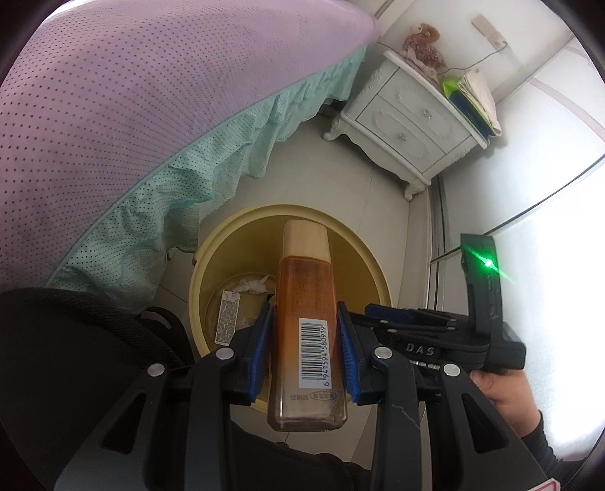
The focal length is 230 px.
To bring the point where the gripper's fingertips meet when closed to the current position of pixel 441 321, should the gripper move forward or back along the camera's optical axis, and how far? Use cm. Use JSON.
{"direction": "forward", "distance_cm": 6.5}

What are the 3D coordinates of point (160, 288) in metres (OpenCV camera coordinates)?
(-0.324, 0.081, 0.449)

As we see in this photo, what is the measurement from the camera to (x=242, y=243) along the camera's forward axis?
0.35m

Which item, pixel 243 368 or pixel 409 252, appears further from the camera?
pixel 409 252

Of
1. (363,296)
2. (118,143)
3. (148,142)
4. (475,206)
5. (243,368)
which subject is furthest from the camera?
(475,206)

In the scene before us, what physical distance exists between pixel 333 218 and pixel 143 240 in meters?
0.26

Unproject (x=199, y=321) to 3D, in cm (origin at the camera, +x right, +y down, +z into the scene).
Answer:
(-11.0, 7.3, 22.1)

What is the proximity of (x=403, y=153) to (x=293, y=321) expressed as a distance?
0.91 m

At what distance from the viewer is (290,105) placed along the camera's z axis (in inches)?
17.25

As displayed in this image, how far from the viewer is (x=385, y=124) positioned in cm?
73.5

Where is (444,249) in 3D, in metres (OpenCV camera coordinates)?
(0.476, -0.011, 0.683)

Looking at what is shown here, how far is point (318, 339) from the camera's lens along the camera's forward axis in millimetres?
98

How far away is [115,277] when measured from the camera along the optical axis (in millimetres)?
183

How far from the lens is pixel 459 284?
1.827ft

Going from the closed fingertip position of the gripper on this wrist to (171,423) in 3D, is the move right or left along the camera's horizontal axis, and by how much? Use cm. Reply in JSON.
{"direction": "left", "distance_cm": 4.4}

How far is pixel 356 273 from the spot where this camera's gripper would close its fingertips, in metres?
0.26

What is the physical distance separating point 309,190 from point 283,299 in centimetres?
65.8

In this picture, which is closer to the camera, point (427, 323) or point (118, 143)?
point (118, 143)

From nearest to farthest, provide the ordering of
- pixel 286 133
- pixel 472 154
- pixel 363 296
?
pixel 363 296
pixel 286 133
pixel 472 154

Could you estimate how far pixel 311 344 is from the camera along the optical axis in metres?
0.10

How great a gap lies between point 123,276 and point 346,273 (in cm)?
33.6

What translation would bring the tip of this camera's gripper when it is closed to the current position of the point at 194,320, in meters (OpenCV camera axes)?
(-0.114, 0.037, 0.087)

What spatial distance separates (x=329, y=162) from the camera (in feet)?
2.72

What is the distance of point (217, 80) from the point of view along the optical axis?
0.15m

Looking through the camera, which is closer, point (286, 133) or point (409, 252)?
point (286, 133)

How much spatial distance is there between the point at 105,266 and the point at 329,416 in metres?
0.22

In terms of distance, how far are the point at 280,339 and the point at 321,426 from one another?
43 millimetres
